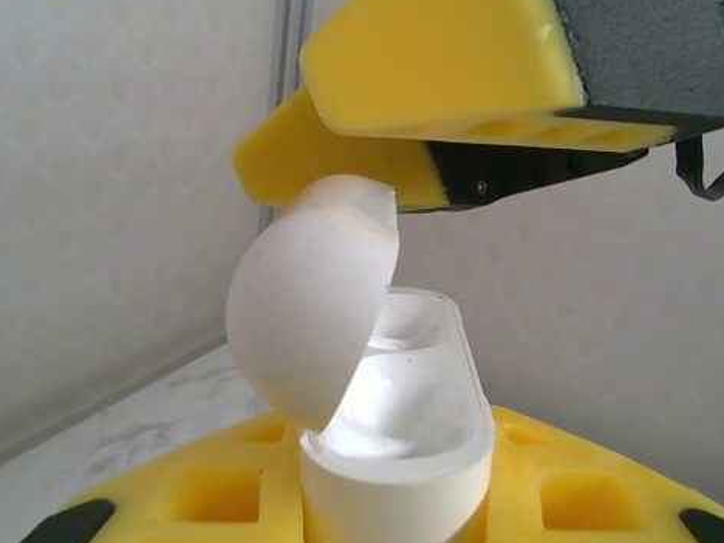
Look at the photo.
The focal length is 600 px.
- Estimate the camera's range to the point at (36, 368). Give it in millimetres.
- The camera is 614 mm from the point at (36, 368).
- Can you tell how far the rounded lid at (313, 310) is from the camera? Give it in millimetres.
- 63 mm.
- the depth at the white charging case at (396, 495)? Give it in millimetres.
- Somewhere near 58 mm.
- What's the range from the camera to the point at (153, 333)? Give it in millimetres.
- 744 mm or so.
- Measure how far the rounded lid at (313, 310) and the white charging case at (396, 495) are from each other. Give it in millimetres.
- ~20 mm
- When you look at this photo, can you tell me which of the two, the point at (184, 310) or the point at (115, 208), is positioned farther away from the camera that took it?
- The point at (184, 310), I'd say.
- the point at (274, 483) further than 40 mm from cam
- Yes.
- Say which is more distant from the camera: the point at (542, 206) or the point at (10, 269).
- The point at (542, 206) is further.
